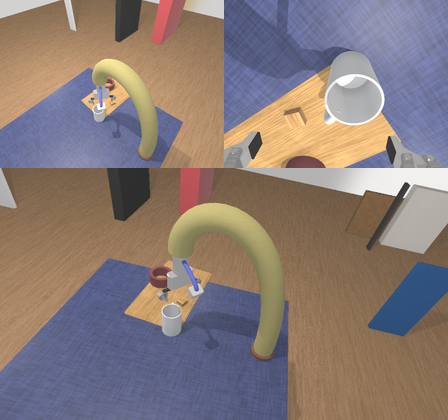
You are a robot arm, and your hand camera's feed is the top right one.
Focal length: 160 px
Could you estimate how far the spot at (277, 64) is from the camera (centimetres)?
The spot at (277, 64) is at a depth of 28.9 cm.
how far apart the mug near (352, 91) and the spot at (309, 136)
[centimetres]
In the real scene, the mug near (352, 91) and the spot at (309, 136) are separated by 15.4 cm, point to point.
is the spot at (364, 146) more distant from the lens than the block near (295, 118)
Yes.
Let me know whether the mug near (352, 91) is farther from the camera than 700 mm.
No.
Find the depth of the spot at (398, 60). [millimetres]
The spot at (398, 60) lies at roughly 277 mm from the camera.
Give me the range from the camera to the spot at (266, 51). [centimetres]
Measured from the camera, the spot at (266, 51) is 27.9 cm away.
